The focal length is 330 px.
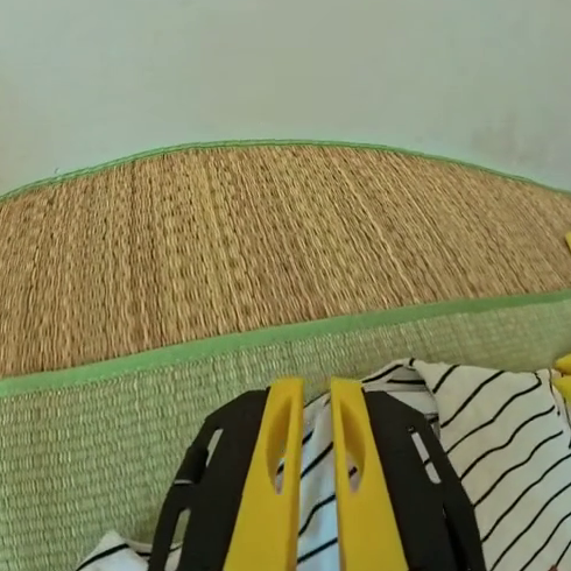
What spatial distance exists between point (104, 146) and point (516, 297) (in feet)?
1.647

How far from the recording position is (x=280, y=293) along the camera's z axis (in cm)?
26.2

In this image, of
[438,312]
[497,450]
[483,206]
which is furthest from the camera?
[483,206]

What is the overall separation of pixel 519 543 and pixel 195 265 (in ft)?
1.098

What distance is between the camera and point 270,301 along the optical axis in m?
0.255

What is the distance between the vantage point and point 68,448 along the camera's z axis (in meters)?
0.160

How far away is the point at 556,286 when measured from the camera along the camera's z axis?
0.366 metres

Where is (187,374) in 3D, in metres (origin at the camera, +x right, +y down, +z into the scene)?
(-0.064, 0.054, 0.202)

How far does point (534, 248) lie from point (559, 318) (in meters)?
0.126

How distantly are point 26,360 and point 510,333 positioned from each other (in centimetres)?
42.7

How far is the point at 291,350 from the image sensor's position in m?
0.225

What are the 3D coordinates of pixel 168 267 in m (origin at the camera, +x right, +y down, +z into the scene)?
(-0.093, -0.018, 0.260)

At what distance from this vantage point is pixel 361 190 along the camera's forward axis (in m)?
0.373

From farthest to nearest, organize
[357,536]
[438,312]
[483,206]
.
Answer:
[483,206]
[438,312]
[357,536]

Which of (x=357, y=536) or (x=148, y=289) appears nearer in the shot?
(x=357, y=536)

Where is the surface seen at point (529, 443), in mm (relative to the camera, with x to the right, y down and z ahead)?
(204, 116, 201)

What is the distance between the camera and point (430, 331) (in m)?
0.264

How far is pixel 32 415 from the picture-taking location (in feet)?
0.549

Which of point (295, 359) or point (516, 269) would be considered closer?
point (295, 359)

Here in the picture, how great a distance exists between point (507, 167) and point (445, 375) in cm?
53.8

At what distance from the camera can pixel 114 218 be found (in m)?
0.288

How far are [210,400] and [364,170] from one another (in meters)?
0.331

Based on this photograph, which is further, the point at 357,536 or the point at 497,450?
the point at 497,450
